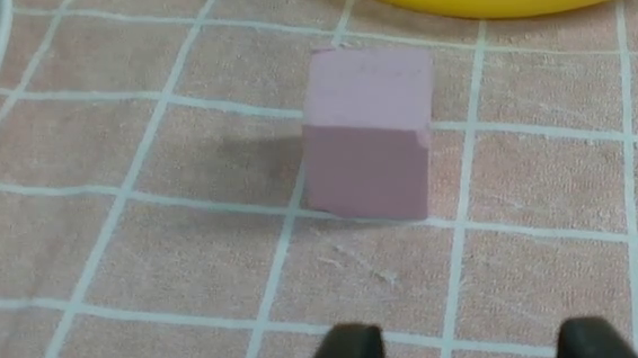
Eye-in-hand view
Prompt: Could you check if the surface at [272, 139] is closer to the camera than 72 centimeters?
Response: Yes.

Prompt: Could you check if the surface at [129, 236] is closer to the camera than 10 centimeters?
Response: No.

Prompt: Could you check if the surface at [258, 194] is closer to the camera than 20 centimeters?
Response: No.

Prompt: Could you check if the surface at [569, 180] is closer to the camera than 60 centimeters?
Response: Yes.

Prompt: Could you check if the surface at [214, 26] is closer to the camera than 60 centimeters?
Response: Yes.

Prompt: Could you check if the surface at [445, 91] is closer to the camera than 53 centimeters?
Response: Yes.

